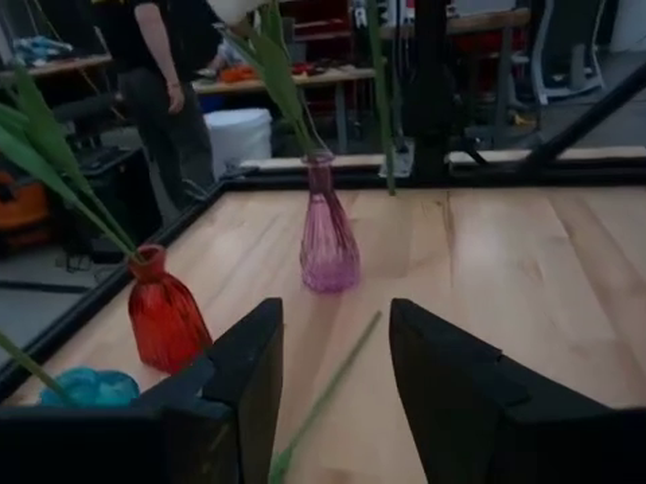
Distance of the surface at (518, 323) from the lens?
about 41.0 centimetres
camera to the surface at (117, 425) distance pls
about 3.4 centimetres
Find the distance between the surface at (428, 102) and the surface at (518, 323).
about 36.6 centimetres
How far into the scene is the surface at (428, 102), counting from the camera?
about 64.5 centimetres
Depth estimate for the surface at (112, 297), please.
about 51.4 centimetres
